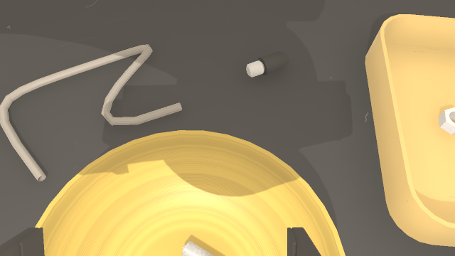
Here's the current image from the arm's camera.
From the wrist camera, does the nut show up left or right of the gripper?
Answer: right
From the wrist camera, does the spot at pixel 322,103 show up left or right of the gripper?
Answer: right
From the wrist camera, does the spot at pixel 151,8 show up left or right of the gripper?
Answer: left
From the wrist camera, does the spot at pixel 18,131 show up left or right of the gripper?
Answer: left
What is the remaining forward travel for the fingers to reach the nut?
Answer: roughly 0.185 m
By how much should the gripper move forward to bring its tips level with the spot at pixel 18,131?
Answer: roughly 0.165 m
